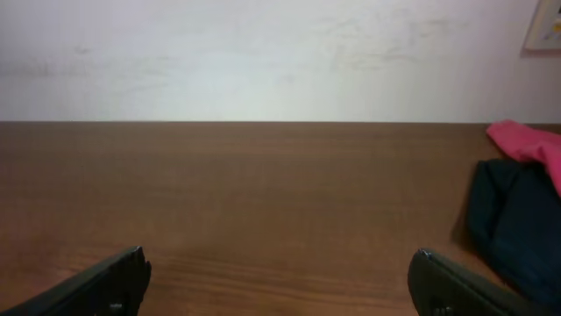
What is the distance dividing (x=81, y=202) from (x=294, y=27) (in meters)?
0.467

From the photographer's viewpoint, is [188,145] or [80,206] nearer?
[80,206]

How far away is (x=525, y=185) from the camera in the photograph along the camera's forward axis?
0.352m

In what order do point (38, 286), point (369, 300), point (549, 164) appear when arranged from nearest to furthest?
1. point (369, 300)
2. point (38, 286)
3. point (549, 164)

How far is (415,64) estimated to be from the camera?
54.7 cm

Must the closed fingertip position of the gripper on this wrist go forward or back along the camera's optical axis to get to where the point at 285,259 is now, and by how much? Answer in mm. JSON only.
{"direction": "forward", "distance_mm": 213}

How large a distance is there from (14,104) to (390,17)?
901mm

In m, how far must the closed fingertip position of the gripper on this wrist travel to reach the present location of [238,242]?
0.252

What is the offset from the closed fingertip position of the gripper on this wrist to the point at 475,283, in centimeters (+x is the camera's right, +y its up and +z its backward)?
(4.7, 0.5, 2.7)

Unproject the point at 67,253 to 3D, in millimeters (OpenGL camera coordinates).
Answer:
(-248, -113, -333)

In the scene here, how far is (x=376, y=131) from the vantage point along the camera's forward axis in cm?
57.4

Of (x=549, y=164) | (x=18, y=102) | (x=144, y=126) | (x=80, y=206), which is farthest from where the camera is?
(x=18, y=102)

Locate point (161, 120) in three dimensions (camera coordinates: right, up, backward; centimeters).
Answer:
(-28.0, 8.8, -68.3)

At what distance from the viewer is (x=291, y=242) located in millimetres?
329

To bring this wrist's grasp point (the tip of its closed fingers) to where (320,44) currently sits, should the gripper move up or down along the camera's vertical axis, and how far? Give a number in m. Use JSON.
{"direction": "up", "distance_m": 0.254}

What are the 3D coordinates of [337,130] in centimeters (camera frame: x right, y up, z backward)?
(12.2, 5.5, -58.8)

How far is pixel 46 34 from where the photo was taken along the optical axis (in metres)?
0.610

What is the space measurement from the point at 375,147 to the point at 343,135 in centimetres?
7.3

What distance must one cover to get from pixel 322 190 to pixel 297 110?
26.1cm

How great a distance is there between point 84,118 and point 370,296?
0.758m

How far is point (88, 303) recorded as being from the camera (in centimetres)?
6.6

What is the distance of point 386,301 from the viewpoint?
0.260 metres

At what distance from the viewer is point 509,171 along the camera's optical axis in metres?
0.393

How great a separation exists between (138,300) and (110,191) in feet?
1.344

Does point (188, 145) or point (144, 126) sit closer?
point (188, 145)

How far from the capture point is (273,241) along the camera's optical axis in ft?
1.086

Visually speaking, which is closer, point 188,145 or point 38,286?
point 38,286
